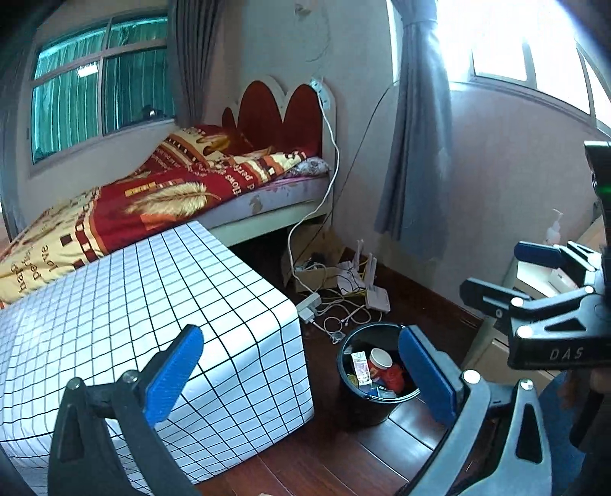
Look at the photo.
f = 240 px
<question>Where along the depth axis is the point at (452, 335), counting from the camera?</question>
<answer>approx. 79.0 cm</answer>
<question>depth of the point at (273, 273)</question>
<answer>approx. 119.4 cm</answer>
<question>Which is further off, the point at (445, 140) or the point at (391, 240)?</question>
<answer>the point at (391, 240)</answer>
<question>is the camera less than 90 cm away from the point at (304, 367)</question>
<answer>yes</answer>
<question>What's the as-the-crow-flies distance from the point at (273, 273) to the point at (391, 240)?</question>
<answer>approx. 61.0 cm</answer>
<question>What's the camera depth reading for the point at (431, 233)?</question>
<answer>approx. 68.6 cm</answer>
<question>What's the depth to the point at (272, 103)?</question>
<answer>approx. 124.3 cm</answer>
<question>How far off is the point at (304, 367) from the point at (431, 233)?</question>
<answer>approx. 58.6 cm</answer>
